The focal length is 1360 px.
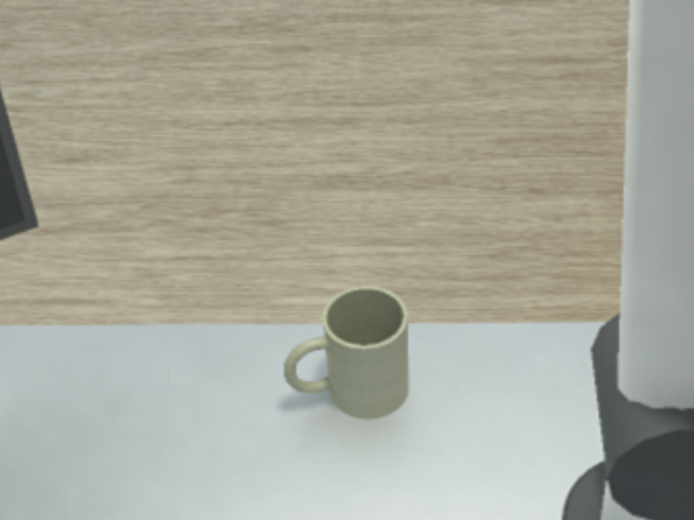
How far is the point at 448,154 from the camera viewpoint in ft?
8.748

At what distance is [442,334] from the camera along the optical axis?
115.6 cm

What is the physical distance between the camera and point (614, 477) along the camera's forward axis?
0.847 meters

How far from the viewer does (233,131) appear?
2.749 m

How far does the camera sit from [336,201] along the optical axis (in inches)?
101.69

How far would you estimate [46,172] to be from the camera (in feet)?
8.808

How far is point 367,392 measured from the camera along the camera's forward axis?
1.072 m

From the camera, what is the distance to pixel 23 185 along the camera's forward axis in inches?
40.82

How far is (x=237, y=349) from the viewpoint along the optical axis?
115.6 centimetres
